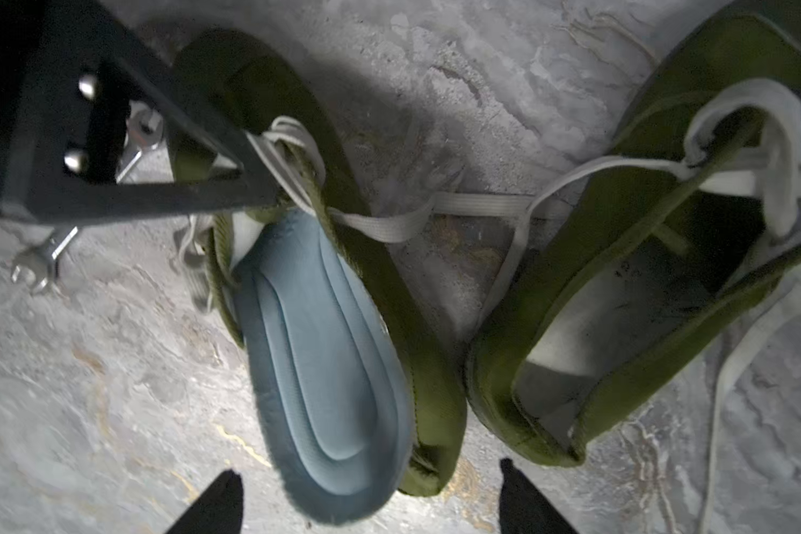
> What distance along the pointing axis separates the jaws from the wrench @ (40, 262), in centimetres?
16.7 centimetres.
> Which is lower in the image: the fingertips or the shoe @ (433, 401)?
The fingertips.
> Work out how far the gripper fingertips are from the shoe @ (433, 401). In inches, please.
3.5 inches.
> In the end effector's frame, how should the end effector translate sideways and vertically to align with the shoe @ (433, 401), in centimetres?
2.9 centimetres to the right, then 3.9 centimetres down.
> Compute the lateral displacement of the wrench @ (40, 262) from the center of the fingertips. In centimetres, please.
23.3 centimetres to the left.
